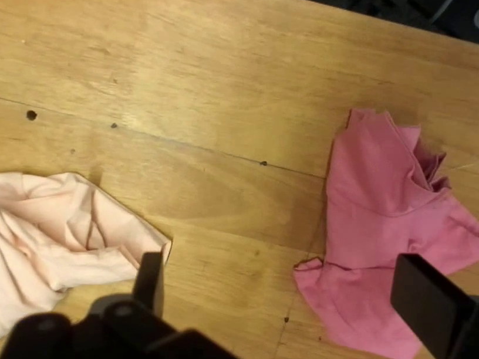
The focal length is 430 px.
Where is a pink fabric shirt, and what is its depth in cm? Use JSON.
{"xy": [397, 213], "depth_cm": 34.6}
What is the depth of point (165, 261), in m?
0.434
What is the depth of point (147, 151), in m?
0.407
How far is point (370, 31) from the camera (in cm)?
37.1
